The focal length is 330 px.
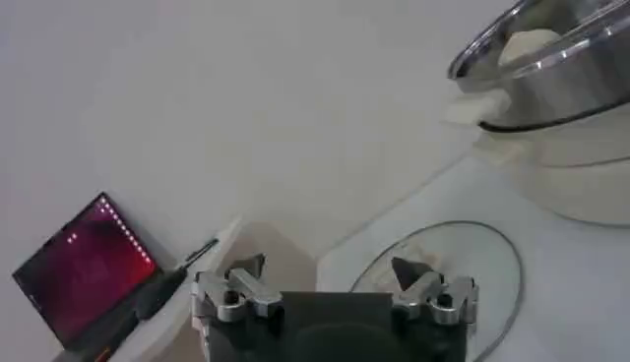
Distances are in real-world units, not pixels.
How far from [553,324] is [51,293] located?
1032 millimetres

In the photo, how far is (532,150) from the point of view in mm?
340

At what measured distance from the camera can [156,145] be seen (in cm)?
71.6

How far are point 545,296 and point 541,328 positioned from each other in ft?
0.122

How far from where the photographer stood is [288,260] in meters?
0.804

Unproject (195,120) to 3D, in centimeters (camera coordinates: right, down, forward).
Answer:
(-25.1, -13.0, 69.3)

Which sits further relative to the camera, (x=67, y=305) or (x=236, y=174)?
(x=67, y=305)

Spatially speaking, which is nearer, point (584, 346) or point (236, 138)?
point (584, 346)

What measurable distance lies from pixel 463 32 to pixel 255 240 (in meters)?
0.622

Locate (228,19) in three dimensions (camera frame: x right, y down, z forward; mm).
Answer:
(-161, -311, 619)

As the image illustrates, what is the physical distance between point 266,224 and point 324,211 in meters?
0.143

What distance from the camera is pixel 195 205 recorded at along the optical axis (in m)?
0.761

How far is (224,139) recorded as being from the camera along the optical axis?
703mm

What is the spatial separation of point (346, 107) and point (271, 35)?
0.201m

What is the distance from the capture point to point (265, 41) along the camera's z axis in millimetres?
629

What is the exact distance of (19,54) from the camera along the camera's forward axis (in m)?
0.667

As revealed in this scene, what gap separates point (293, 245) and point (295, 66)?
0.411 meters

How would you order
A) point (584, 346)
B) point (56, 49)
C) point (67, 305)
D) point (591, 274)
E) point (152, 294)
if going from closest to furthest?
point (584, 346) → point (591, 274) → point (152, 294) → point (56, 49) → point (67, 305)

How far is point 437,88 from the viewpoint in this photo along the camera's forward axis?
64.1cm

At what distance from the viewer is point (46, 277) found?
808mm

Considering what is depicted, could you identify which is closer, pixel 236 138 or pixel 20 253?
pixel 236 138

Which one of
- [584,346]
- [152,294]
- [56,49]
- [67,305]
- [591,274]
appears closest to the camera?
[584,346]

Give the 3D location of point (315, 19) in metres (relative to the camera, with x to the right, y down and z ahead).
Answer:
(0.005, -0.306, 0.610)
